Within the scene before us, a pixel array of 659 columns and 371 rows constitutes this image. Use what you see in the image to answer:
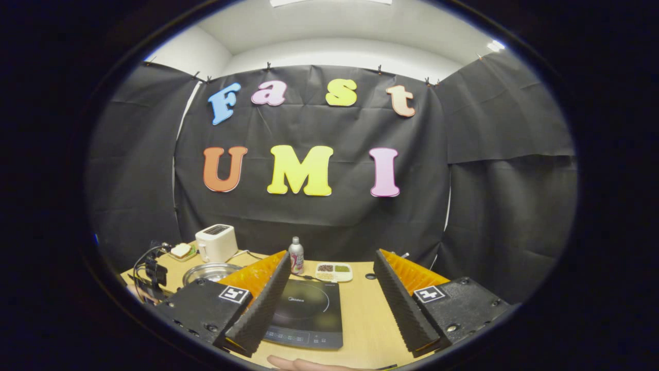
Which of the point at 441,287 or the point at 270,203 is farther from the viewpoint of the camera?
the point at 270,203

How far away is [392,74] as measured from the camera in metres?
0.93

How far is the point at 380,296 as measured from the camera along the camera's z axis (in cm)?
45.8

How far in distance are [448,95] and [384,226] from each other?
3.655 feet

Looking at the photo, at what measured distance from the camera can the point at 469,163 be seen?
0.67 metres

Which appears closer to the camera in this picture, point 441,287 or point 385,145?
point 441,287

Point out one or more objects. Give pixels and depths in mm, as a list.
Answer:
- pot (211, 271): 447 mm
- induction cooktop (306, 312): 338 mm

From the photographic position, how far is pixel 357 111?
0.93m

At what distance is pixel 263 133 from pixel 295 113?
0.24 meters

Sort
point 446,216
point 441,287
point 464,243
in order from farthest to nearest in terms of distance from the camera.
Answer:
point 446,216 > point 464,243 > point 441,287

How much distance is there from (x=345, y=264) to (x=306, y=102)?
1.09 m

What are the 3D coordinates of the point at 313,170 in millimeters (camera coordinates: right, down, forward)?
(-94, -119, 916)

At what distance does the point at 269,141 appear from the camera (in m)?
0.91

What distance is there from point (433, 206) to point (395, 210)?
257mm

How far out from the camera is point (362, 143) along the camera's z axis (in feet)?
3.00

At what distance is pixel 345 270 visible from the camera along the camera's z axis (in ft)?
2.19

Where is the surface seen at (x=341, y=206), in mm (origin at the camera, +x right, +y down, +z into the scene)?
(56, 106, 903)

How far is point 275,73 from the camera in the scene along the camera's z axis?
0.92 metres
